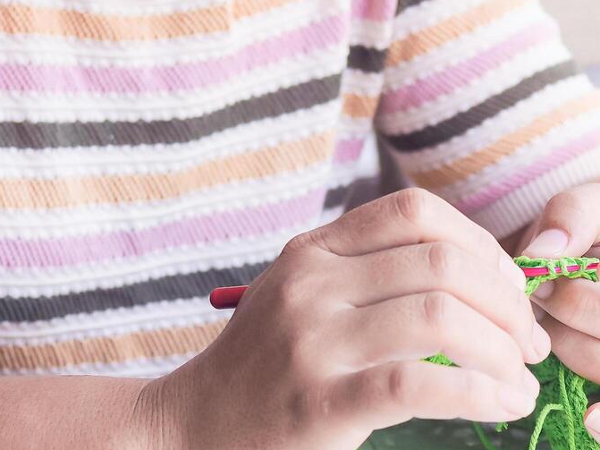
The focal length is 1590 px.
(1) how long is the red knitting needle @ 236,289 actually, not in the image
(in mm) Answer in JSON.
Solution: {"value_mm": 132}
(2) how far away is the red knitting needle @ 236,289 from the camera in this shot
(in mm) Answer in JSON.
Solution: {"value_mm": 536}
